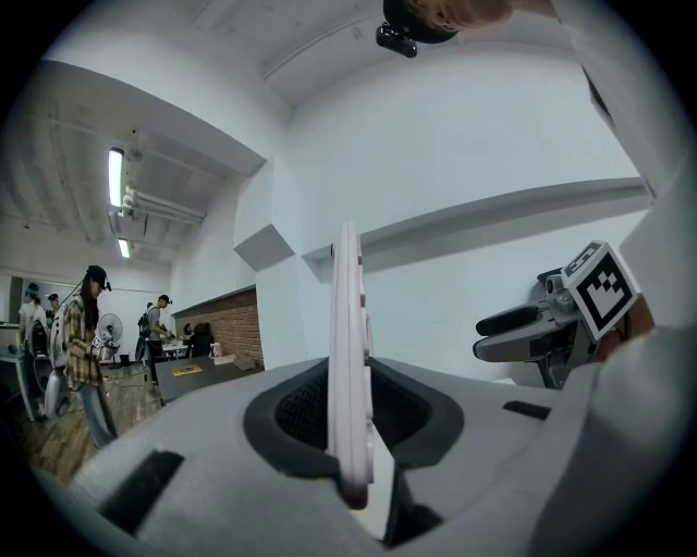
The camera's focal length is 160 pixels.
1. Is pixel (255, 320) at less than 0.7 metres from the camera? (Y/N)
N.
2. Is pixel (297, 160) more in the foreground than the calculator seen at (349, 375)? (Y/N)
N.
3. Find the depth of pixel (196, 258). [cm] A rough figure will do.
Around 206 centimetres.
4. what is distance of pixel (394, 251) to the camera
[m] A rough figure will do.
Around 0.78 metres.
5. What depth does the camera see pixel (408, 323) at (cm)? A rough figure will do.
Around 72 centimetres.
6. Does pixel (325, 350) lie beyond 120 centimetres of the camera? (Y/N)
N.
